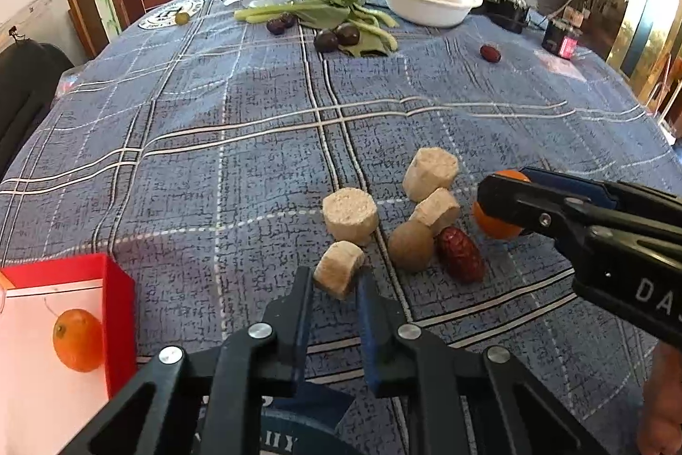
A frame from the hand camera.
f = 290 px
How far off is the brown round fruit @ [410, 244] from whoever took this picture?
12.5 cm
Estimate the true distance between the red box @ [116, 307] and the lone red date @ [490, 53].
38.9 cm
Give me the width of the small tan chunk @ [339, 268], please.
1.5 cm
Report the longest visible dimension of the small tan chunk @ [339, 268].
2.2 cm
